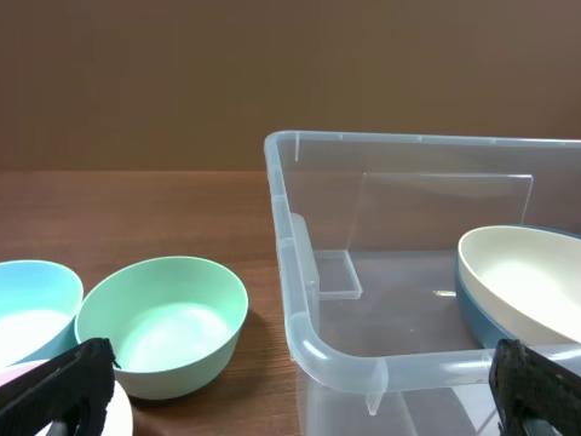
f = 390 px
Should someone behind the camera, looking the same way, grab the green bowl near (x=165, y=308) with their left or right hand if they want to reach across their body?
right

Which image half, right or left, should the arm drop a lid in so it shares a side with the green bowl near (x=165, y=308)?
left

